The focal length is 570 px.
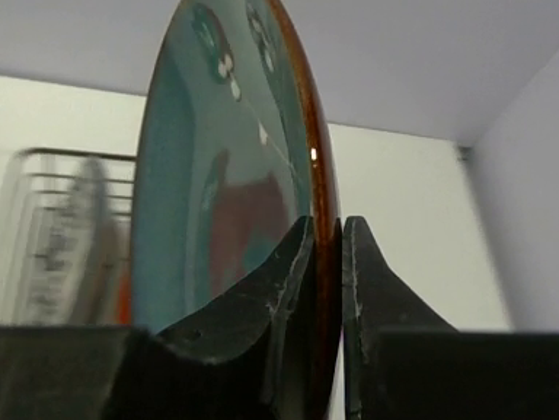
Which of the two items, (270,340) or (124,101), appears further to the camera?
(124,101)

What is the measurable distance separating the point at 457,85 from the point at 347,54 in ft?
0.645

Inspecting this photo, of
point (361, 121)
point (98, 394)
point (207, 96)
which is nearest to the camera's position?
point (98, 394)

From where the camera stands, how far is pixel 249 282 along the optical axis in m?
0.100

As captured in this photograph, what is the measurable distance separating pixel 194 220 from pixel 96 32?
1.981ft

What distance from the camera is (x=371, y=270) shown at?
10.3cm

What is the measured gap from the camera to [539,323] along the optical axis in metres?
0.839

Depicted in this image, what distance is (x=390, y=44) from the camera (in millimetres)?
796

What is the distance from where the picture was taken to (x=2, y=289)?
2.209ft

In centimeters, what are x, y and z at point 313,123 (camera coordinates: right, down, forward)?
(0.9, -2.1, 13.9)

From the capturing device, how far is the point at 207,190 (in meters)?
0.241

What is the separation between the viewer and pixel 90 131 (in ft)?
2.641

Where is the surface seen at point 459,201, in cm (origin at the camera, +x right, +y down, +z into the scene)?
(29.8, -1.3, 92.1)

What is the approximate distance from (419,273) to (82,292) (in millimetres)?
492

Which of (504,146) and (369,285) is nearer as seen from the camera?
(369,285)

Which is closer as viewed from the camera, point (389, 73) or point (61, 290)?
point (61, 290)

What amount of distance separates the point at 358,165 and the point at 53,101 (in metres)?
0.451

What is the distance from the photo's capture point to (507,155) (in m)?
0.953

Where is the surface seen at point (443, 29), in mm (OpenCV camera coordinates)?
(233, -256, 776)

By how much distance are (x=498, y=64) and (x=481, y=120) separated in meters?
0.129

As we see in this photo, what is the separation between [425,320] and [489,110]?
92.4 centimetres

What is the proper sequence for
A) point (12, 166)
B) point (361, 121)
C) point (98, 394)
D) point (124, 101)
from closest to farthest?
point (98, 394), point (12, 166), point (124, 101), point (361, 121)

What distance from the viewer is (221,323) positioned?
0.082 m
